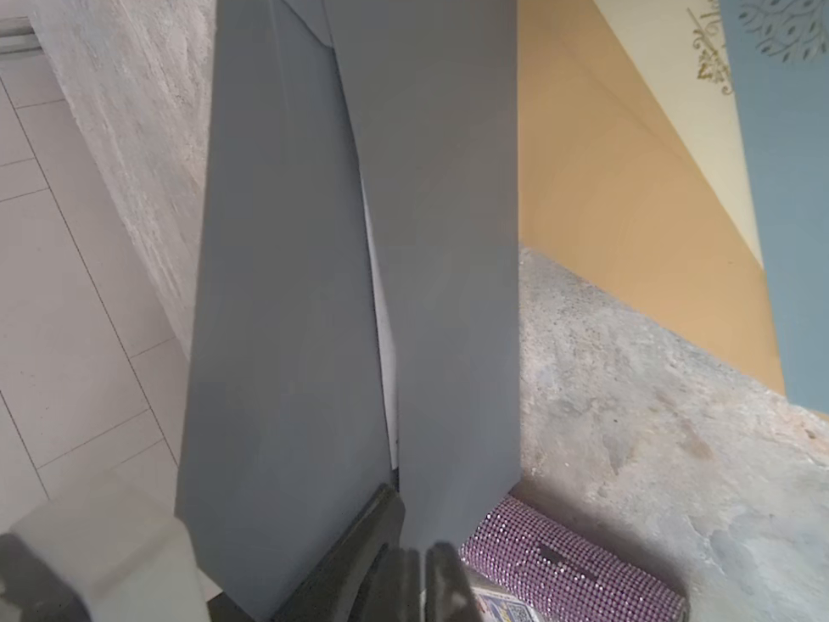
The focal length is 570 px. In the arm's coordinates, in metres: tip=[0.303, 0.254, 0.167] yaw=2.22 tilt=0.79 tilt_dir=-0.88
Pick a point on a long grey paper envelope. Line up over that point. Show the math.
Long grey paper envelope: at (361, 79)
Where the gripper would land: (747, 246)
Gap right in the picture: about -0.081 m
Gap up in the picture: about 0.052 m
Picture right, in the arm's axes = (cos(yaw), sin(yaw)) = (cos(2.22), sin(2.22)) = (-0.605, 0.797)
Picture up, in the arm's axes = (-sin(yaw), cos(yaw)) = (-0.797, -0.605)
Move = gap right * picture right + gap up * picture up = -0.081 * (-0.605, 0.797) + 0.052 * (-0.797, -0.605) = (0.008, -0.096) m
Goal = tip + move = (0.303, 0.254) + (0.008, -0.096) = (0.311, 0.158) m
Length of the move = sqrt(0.008^2 + (-0.096)^2) = 0.096 m
Lined up before moving (within 0.02 m)? 0.096 >= 0.02, so no
